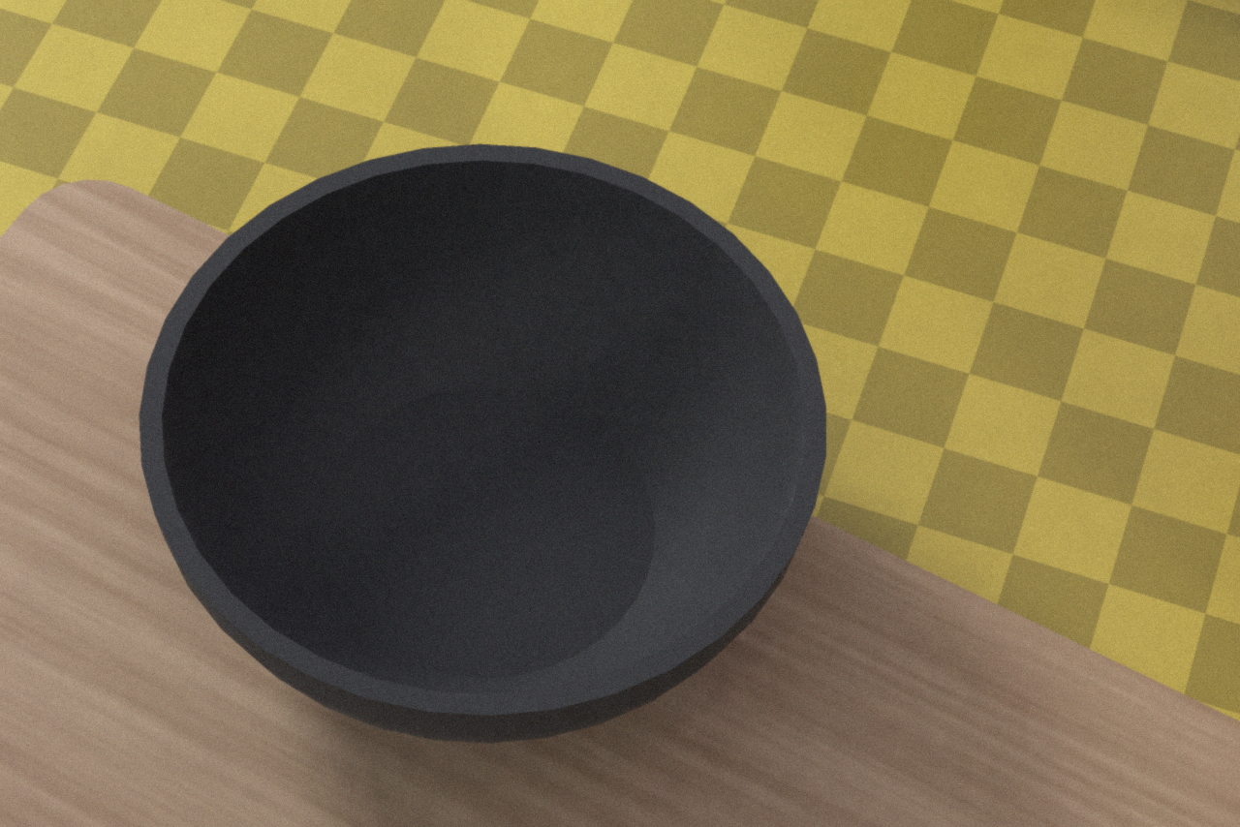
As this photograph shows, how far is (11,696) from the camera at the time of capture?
0.408m

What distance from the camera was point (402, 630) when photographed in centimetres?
41.2

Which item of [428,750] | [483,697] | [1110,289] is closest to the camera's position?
[483,697]

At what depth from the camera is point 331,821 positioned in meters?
0.399

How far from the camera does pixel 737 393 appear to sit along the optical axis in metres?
0.419

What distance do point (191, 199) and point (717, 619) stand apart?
0.125 metres

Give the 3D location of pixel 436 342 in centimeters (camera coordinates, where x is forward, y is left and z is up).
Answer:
(43.4, 2.7, 1.0)

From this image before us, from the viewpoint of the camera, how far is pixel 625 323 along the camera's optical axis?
0.431 metres

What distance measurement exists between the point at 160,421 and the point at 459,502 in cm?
5.0

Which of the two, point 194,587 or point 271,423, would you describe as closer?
point 194,587

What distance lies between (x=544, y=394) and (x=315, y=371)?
34mm

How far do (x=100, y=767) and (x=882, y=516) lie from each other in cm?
11.7

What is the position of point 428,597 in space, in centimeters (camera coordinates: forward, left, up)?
(41.5, 2.7, -2.6)

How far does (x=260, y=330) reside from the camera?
42.0cm

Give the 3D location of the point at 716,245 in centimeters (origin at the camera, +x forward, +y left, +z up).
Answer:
(41.4, -1.3, 2.3)

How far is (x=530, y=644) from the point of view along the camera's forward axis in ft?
1.349

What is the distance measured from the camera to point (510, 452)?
0.429m

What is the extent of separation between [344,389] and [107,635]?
0.162ft

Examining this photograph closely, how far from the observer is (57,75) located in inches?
18.53

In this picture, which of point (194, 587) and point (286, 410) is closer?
point (194, 587)

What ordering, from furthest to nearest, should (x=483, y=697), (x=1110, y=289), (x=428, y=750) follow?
(x=1110, y=289) → (x=428, y=750) → (x=483, y=697)

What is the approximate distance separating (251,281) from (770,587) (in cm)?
8.8
